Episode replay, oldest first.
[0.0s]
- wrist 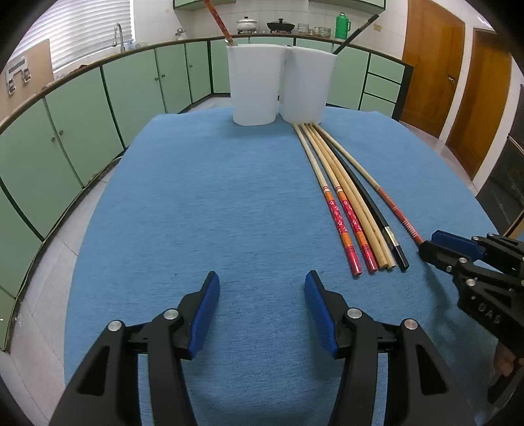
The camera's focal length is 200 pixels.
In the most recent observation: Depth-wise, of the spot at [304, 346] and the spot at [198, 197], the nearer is the spot at [304, 346].
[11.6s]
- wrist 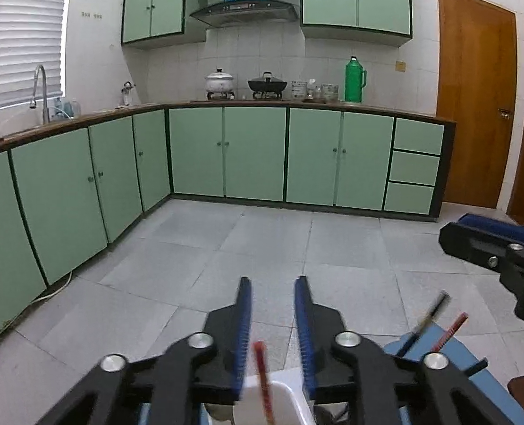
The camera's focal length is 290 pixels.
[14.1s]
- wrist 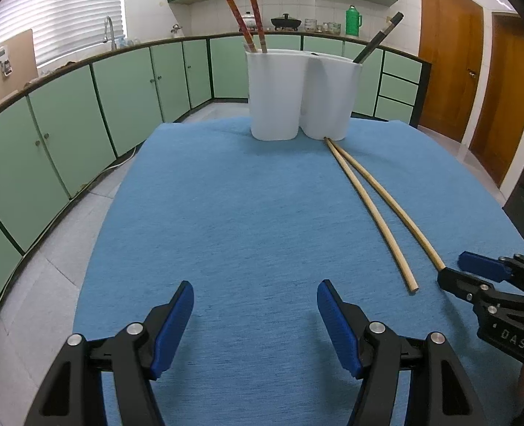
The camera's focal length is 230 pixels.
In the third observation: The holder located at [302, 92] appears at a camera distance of 9.9 in.
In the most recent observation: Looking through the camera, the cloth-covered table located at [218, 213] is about 7.6 in away.
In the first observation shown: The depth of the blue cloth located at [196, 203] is 6.6 in.
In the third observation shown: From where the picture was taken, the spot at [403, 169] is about 10.3 in away.
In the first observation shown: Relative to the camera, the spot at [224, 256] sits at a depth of 5.4 in.
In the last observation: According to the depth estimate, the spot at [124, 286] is 5.4 in from the camera.
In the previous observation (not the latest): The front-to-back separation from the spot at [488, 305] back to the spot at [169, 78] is 54.2 in.
